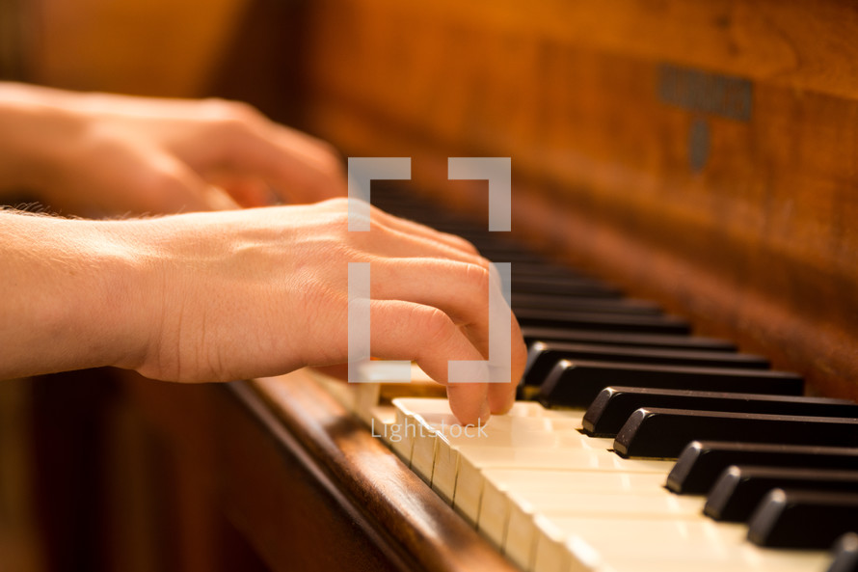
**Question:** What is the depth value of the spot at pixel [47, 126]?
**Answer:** ~28.4 inches

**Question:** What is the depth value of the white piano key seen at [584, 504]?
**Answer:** ~15.8 inches

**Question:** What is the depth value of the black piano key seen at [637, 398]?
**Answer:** ~18.1 inches

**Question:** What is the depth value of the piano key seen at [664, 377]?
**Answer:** ~19.4 inches

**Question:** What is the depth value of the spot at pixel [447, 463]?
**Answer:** ~17.1 inches

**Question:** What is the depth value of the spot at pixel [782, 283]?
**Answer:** ~21.4 inches

